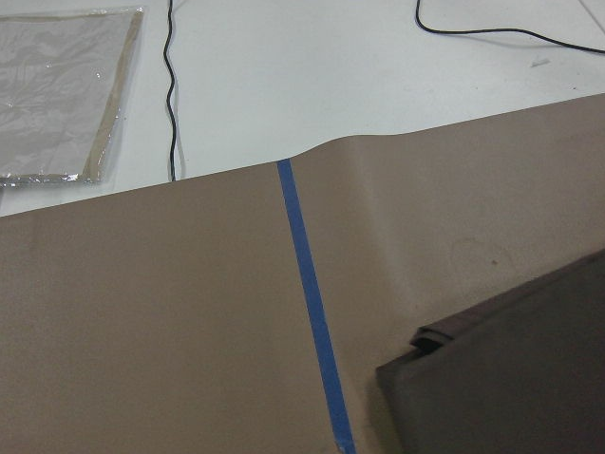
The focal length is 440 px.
**Quick one: the spot at column 404, row 131 or the spot at column 235, row 198, which is farther out from the camera?**
The spot at column 404, row 131

**How far from the camera would you say the spot at column 353, row 403 is, in inches? Roughly is fine. Write numbers in words.**
Ten inches

**Let me know the depth of the spot at column 69, row 151. I need it in inches. Roughly is fine. Write numbers in words.**
Nineteen inches

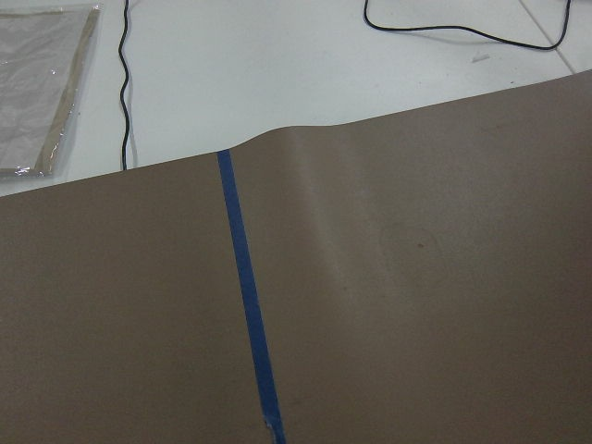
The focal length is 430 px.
**Quick one: the spot at column 558, row 157 or the spot at column 108, row 153, which is farther out from the camera?**
The spot at column 108, row 153

**How far from the camera would you say the spot at column 475, row 280 is, in inches? Roughly is fine. Write numbers in words.**
Eleven inches

**Let me know the depth of the spot at column 38, row 290. I need it in inches. Roughly is fine. Write numbers in words.**
Twelve inches

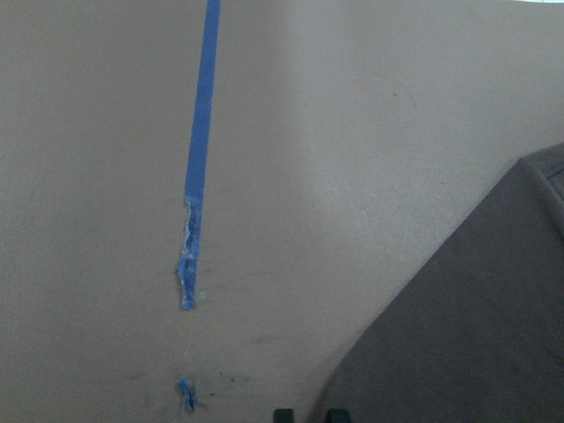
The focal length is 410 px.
**Quick one: the spot at column 336, row 322 or the spot at column 224, row 178, which is farther out from the camera?**
The spot at column 224, row 178

**How far from the camera would you say the spot at column 541, row 397 is, in inches? Roughly is fine. Write numbers in words.**
Seven inches

**Let me know the depth of the spot at column 116, row 402. I need it in inches. Roughly is fine. Write numbers in words.**
Six inches

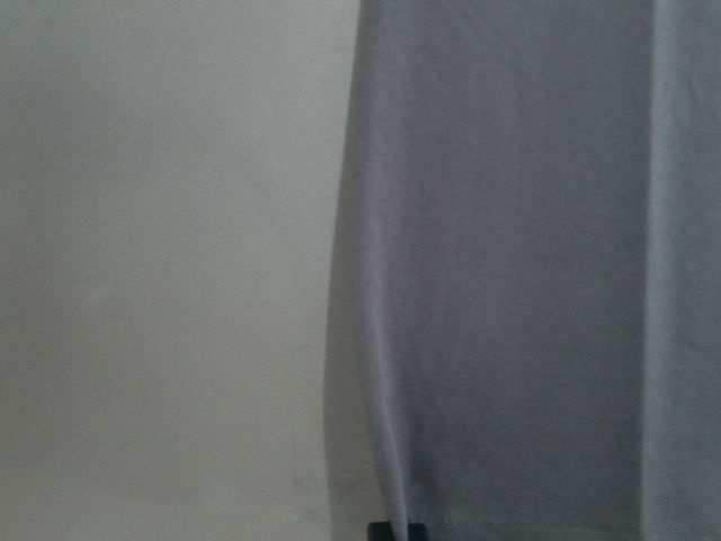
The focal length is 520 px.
**How far from the camera would you say the spot at column 587, row 188 is, in inches? Roughly is fine. Write numbers in words.**
Seven inches

**Let me know the depth of the spot at column 249, row 79. I need it in inches. Roughly is fine. Write numbers in words.**
Seven inches

